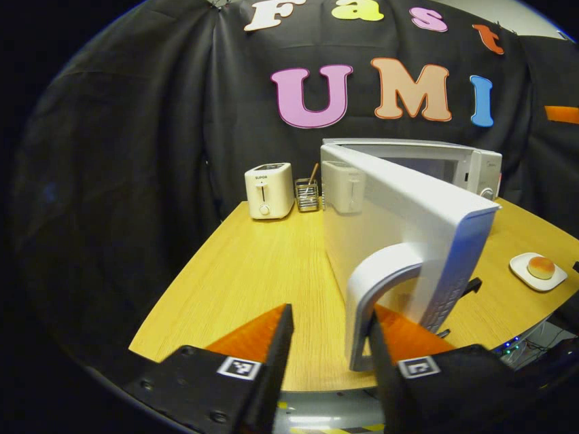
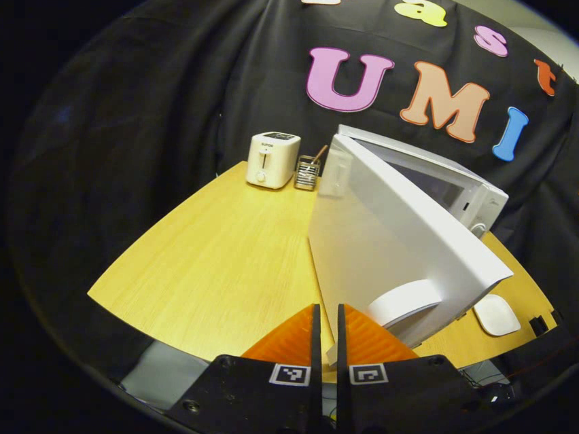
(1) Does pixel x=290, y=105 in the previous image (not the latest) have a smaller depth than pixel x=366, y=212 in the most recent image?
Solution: no
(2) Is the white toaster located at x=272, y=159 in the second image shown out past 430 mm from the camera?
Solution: yes
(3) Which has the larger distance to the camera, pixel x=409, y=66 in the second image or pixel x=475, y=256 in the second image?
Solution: pixel x=409, y=66 in the second image
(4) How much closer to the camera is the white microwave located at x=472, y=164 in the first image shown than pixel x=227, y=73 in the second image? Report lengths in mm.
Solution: 288 mm
